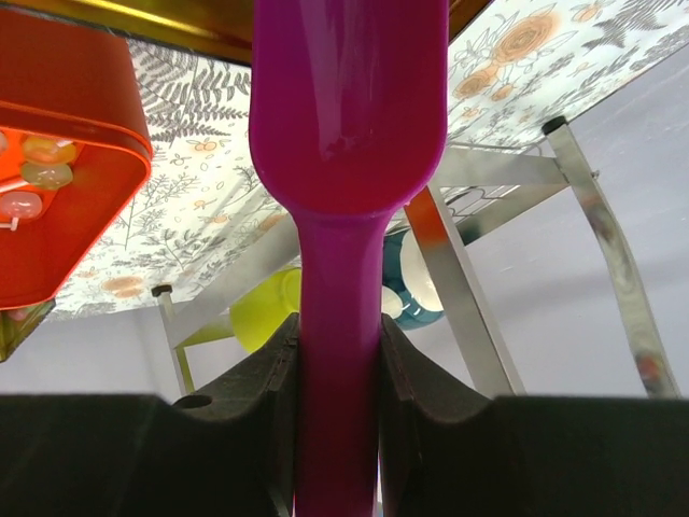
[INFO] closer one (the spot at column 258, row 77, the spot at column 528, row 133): The spot at column 258, row 77
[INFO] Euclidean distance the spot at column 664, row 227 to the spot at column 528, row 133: 157 mm
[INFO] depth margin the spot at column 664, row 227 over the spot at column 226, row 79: 182 mm
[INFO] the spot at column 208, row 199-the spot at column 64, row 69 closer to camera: The spot at column 64, row 69
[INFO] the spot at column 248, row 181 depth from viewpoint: 328 mm
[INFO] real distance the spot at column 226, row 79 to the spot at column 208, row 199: 133 mm
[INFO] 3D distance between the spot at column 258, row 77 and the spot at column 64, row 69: 94 mm
